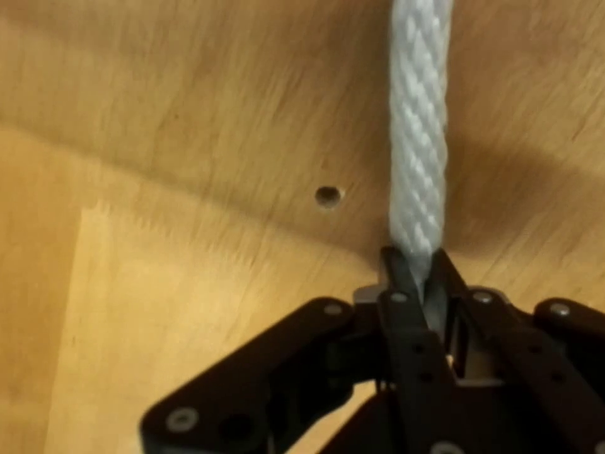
The distance between the camera and the spot at (x=35, y=364) comes out to 239 mm.
From the viewpoint of this photo, the spot at (x=382, y=377) is 110 mm away.
The range from the camera to the spot at (x=150, y=118) is 162 mm.
The z-distance from the camera to the spot at (x=449, y=244) is 174 mm.
The estimated depth of the spot at (x=366, y=270) from the camera is 185 mm.
The range from the camera to the spot at (x=384, y=34) is 138 mm.
As the crow flies, the spot at (x=449, y=244) to the spot at (x=527, y=258) is 31 mm.
The camera depth at the spot at (x=527, y=258) is 173 mm.
